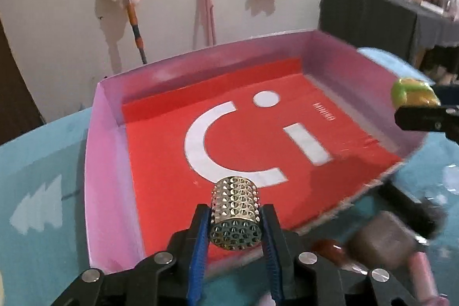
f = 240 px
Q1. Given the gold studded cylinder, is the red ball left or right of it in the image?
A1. Right.

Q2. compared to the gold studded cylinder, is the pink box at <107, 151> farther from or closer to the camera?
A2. Farther.

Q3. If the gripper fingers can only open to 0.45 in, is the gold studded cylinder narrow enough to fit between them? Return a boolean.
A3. False

